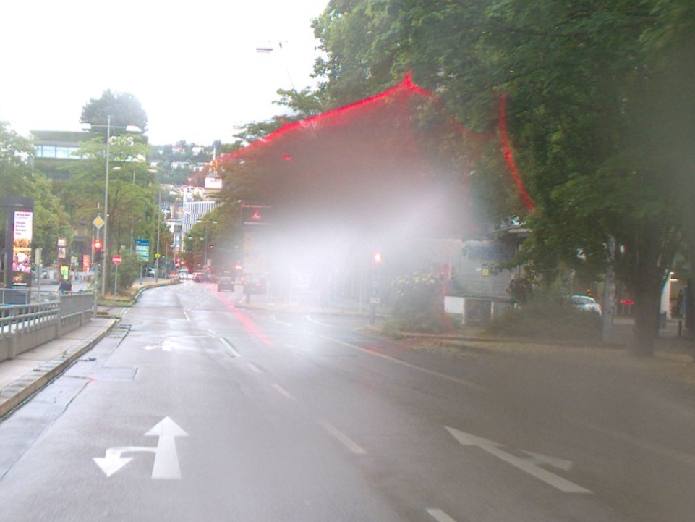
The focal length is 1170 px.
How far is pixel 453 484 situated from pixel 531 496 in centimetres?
69

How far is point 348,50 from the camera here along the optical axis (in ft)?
138

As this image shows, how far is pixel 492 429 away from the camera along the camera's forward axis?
13.7 meters

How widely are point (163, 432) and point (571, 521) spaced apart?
5.08 meters

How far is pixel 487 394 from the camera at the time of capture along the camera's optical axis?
18.7 meters

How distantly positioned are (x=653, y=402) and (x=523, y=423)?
356cm

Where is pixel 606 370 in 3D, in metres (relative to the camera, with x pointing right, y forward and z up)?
(4.88, 22.76, -1.99)

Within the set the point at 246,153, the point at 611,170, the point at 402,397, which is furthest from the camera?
the point at 246,153

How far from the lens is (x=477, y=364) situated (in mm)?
26545

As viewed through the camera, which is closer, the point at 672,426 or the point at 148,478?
the point at 148,478

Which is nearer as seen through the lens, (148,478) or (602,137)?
(148,478)

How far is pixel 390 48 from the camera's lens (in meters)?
23.0

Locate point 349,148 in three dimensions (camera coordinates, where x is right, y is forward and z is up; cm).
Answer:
(5, 4451, 405)

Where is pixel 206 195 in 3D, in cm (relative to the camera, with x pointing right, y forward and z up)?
(-947, 7808, 421)

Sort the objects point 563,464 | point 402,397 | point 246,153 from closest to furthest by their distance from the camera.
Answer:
point 563,464, point 402,397, point 246,153

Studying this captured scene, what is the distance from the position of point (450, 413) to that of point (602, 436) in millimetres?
2544

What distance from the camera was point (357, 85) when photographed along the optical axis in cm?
4401

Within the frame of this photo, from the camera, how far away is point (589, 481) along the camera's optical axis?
33.0 feet

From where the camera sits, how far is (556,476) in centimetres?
1032

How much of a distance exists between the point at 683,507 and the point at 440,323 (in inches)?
1356

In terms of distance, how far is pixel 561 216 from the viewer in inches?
1142

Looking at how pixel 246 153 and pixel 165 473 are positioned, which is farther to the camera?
pixel 246 153

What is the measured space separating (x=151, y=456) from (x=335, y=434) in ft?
8.59
